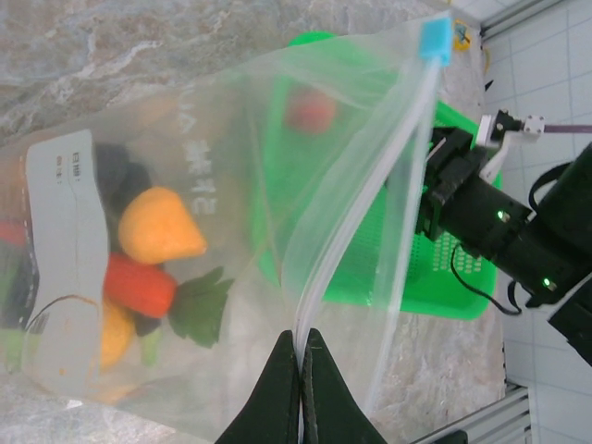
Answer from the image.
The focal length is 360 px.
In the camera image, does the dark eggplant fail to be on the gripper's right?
yes
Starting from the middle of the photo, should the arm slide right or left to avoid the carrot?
right
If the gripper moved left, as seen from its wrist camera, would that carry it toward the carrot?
yes
